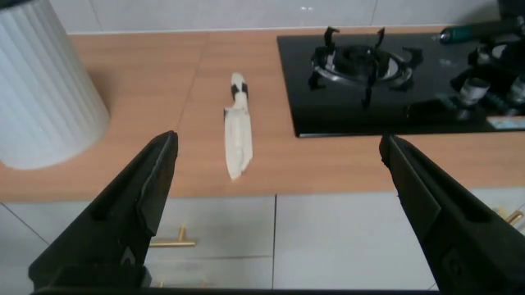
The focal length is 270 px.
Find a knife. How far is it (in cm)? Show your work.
Location: (237, 135)
Edge pixels: (224, 126), (250, 125)
Apparent size = sqrt((250 - 224)^2 + (126 - 125)^2) = 26 px
True size: about 3.9 cm
Distance = focal length * true size / apparent size = 270 * 3.9 / 26 = 40.5 cm
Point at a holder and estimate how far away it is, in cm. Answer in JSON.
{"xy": [41, 82], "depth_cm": 31.9}
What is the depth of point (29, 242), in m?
0.48
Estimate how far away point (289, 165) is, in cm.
35.2
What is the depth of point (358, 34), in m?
0.70
